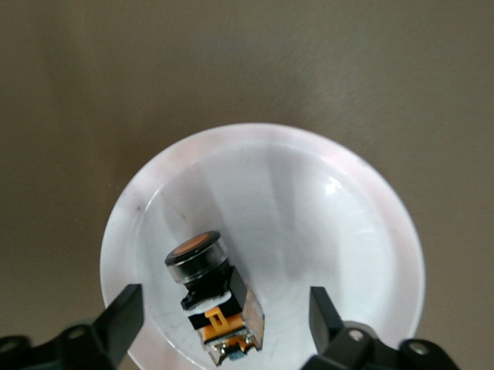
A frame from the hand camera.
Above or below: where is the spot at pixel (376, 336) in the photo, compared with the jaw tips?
In the photo, the spot at pixel (376, 336) is below the jaw tips.

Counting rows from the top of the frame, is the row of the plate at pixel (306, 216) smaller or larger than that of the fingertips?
The row number is smaller for the plate at pixel (306, 216).

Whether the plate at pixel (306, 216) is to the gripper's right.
yes

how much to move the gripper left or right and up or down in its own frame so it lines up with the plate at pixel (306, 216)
Move 1.7 in to the right and 1.6 in up.

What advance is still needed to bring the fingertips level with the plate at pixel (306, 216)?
0.6 in or so.

